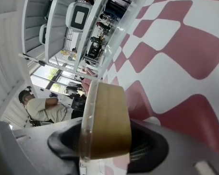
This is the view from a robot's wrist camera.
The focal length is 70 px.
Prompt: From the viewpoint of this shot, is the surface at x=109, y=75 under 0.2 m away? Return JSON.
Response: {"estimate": false}

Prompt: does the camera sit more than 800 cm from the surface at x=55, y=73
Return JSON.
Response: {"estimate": false}

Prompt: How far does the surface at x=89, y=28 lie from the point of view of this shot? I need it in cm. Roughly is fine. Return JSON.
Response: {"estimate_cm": 60}

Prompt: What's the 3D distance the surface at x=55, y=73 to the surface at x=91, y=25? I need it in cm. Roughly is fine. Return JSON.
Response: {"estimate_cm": 638}

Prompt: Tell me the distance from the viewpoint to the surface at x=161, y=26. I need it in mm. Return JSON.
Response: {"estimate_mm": 121}

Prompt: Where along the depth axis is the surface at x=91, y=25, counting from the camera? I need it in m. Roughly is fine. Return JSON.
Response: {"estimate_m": 0.65}

